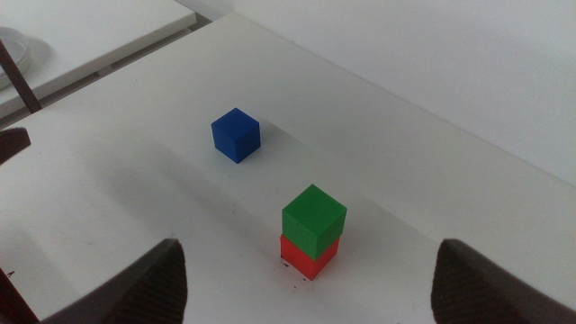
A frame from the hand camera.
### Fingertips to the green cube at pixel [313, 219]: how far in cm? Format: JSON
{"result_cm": 30.4}

